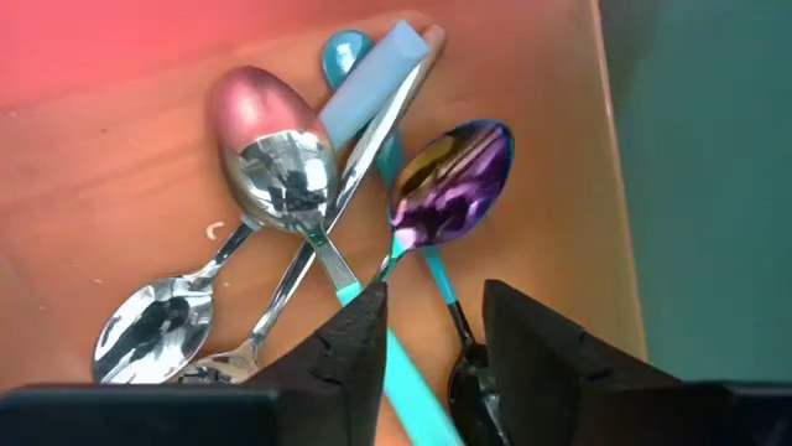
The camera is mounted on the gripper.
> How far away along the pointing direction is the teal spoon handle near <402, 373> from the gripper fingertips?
Estimated 4.2 centimeters.
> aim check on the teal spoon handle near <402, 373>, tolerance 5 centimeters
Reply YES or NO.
NO
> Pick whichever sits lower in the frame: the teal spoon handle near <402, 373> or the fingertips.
The teal spoon handle near <402, 373> is lower in the frame.
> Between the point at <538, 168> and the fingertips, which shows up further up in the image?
In the image, the point at <538, 168> appears further up.
